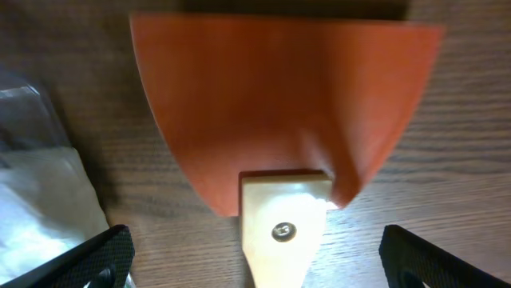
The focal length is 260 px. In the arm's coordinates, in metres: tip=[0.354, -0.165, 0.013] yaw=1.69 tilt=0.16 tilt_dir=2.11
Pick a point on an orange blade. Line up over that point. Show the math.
Orange blade: at (281, 94)
Going straight down, the gripper lands at: (250, 227)
Error right in the image ≈ 0.010 m
Error up in the image ≈ 0.051 m
Image right, in the arm's axes = (cos(yaw), sin(yaw)) = (cos(1.69), sin(1.69)) = (-0.119, 0.993)
Image up, in the arm's axes = (-sin(yaw), cos(yaw)) = (-0.993, -0.119)
Move = error right × image right + error up × image up = 0.010 × (-0.119, 0.993) + 0.051 × (-0.993, -0.119) = (-0.052, 0.004) m
New position = tip + move = (0.354, -0.165) + (-0.052, 0.004) = (0.302, -0.161) m
Distance to move = √((-0.052)² + 0.004²) = 0.052 m
Already lined up (within 0.02 m)? 0.052 ≥ 0.02, so no
